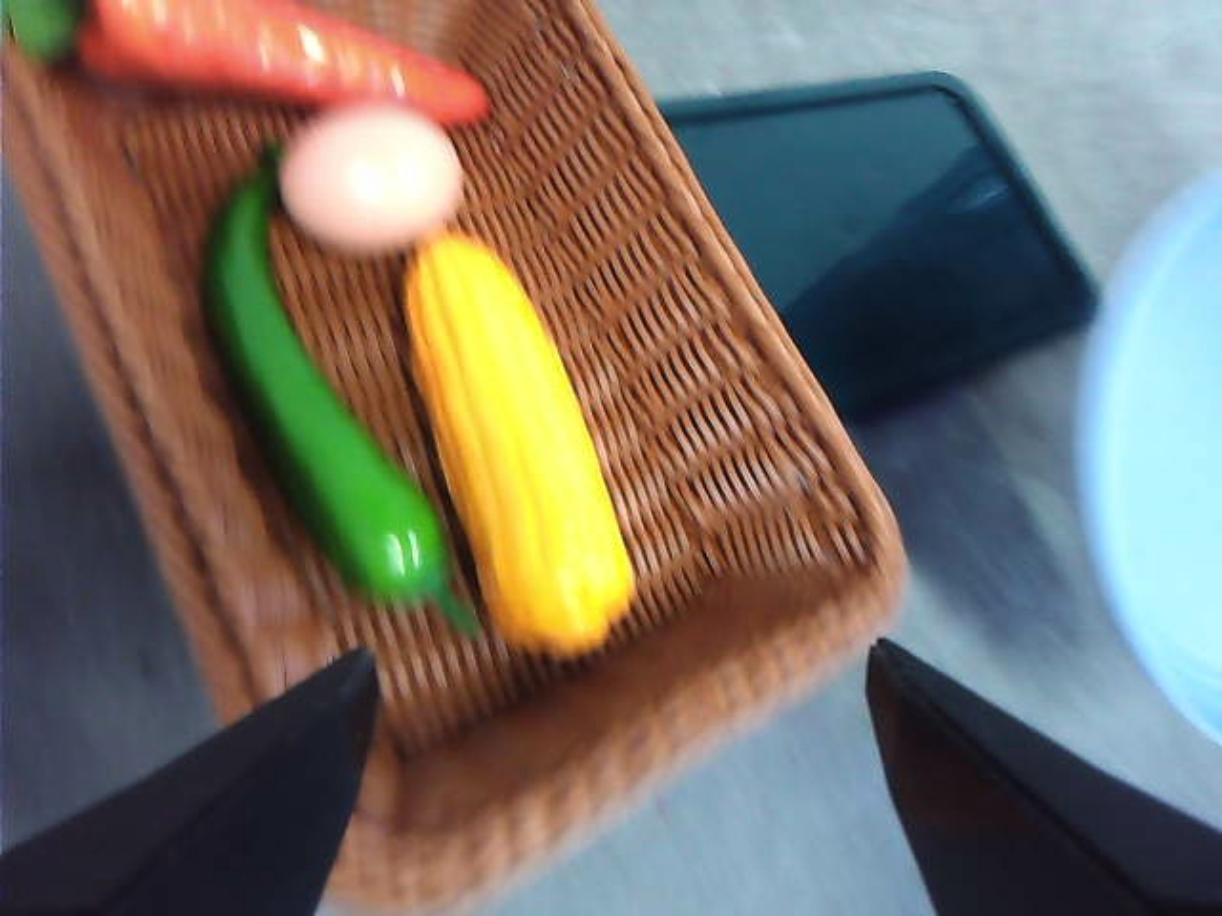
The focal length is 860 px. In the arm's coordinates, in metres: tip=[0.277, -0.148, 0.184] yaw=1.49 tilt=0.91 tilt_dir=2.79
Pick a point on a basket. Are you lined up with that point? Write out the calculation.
Basket: at (766, 460)
Where the gripper would land if it went straight down: (488, 783)
Gap right in the image ≈ 0.087 m
Gap up in the image ≈ 0.106 m
Image right, in the arm's axes = (cos(yaw), sin(yaw)) = (cos(1.49), sin(1.49)) = (0.081, 0.997)
Image up, in the arm's axes = (-sin(yaw), cos(yaw)) = (-0.997, 0.081)
Move = gap right · image right + gap up · image up = 0.087 · (0.081, 0.997) + 0.106 · (-0.997, 0.081) = (-0.099, 0.095) m
Goal = tip + move = (0.277, -0.148) + (-0.099, 0.095) = (0.178, -0.053) m
Length of the move = √((-0.099)² + 0.095²) = 0.137 m
Lined up (within 0.02 m)? 0.137 ≥ 0.02, so no
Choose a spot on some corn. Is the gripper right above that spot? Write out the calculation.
Corn: at (514, 468)
Where the gripper would land if it went straight down: (488, 783)
Gap right in the image ≈ 0.000 m
Gap up in the image ≈ 0.083 m
Image right, in the arm's axes = (cos(yaw), sin(yaw)) = (cos(1.49), sin(1.49)) = (0.081, 0.997)
Image up, in the arm's axes = (-sin(yaw), cos(yaw)) = (-0.997, 0.081)
Move = gap right · image right + gap up · image up = 0.000 · (0.081, 0.997) + 0.083 · (-0.997, 0.081) = (-0.083, 0.007) m
Goal = tip + move = (0.277, -0.148) + (-0.083, 0.007) = (0.194, -0.141) m
Length of the move = √((-0.083)² + 0.007²) = 0.083 m
Lined up (within 0.02 m)? 0.083 ≥ 0.02, so no
